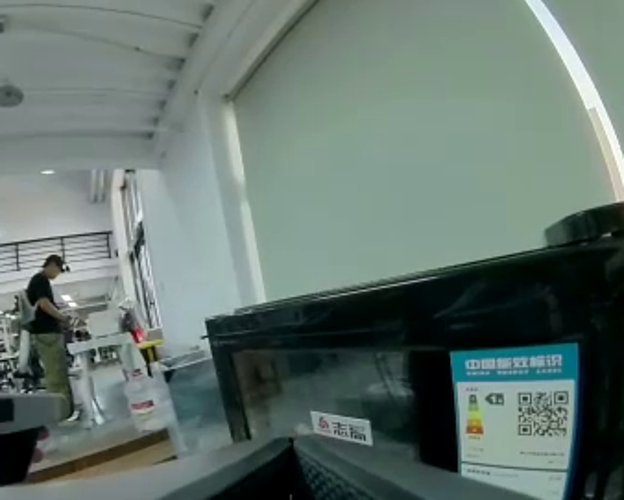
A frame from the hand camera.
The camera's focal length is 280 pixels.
(1) Let me know the depth of pixel (120, 76).
Solution: ~169 centimeters
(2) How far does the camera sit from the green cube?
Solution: This photo doesn't show any green cube.
(3) I'd like the distance from the camera to the blue-and-white label.
Solution: ~11 centimeters
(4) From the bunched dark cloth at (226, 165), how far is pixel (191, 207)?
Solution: I don't see the bunched dark cloth anywhere in the frame.
